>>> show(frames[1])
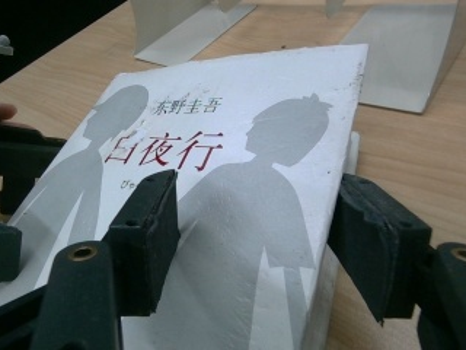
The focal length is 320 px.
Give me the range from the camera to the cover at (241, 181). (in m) 0.106 m.
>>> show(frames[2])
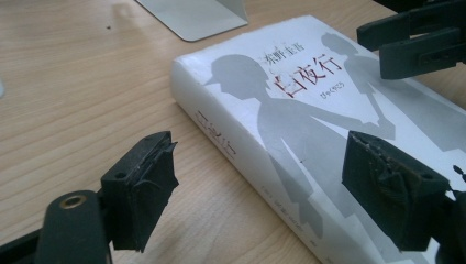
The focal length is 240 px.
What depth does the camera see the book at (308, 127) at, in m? 0.135 m.
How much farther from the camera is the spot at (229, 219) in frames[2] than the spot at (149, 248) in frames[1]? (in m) 0.067 m.
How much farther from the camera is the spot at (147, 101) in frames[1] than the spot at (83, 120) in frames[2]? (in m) 0.027 m.
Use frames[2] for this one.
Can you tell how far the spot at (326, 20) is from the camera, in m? 0.324 m.
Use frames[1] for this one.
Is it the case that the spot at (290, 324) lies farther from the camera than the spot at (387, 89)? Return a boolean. False
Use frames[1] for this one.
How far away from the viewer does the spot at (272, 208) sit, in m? 0.094 m.
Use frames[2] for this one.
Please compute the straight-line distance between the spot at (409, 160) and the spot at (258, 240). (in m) 0.090 m.
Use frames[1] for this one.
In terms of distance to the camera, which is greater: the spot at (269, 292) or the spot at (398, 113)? The spot at (398, 113).
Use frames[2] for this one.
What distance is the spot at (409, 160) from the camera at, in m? 0.069 m.
